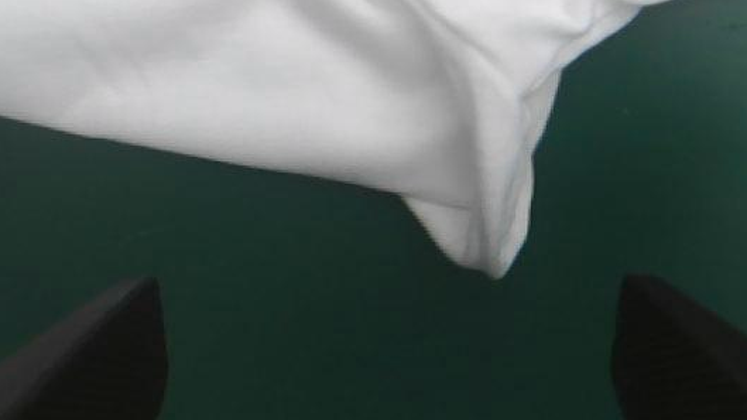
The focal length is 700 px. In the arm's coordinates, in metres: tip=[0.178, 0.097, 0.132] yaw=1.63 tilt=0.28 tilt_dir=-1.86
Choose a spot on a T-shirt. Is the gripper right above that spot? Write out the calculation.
T-shirt: pixel (280, 6)
Where the gripper would land: (436, 222)
Gap right in the picture ≈ -0.041 m
Gap up in the picture ≈ 0.050 m
Picture right, in the arm's axes = (cos(yaw), sin(yaw)) = (cos(1.63), sin(1.63)) = (-0.059, 0.998)
Picture up, in the arm's axes = (-sin(yaw), cos(yaw)) = (-0.998, -0.059)
Move = gap right × picture right + gap up × picture up = -0.041 × (-0.059, 0.998) + 0.050 × (-0.998, -0.059) = (-0.047, -0.044) m
Goal = tip + move = (0.178, 0.097) + (-0.047, -0.044) = (0.131, 0.053) m
Length of the move = √((-0.047)² + (-0.044)²) = 0.064 m
Lined up (within 0.02 m)? 0.064 ≥ 0.02, so no
